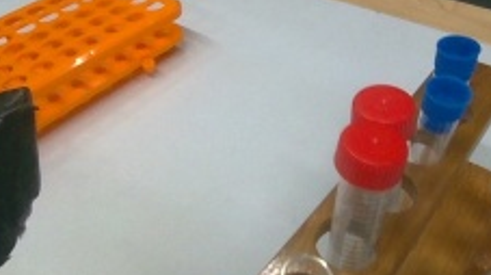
Prompt: Could a parallel gripper set to 2 inches close around the red cap seen at [373, 150]? Yes or no?
Response: yes

Prompt: width of the blue cap seen at [448, 96]?
Response: Something like 0.6 inches.

Prompt: Tell me which of the red cap seen at [373, 150] and the blue cap seen at [448, 96] sits nearer to the lens.
Response: Going with the red cap.

Prompt: How far is the orange rack seen at [74, 42] to the blue cap seen at [448, 96]?
Response: Approximately 11.2 inches.

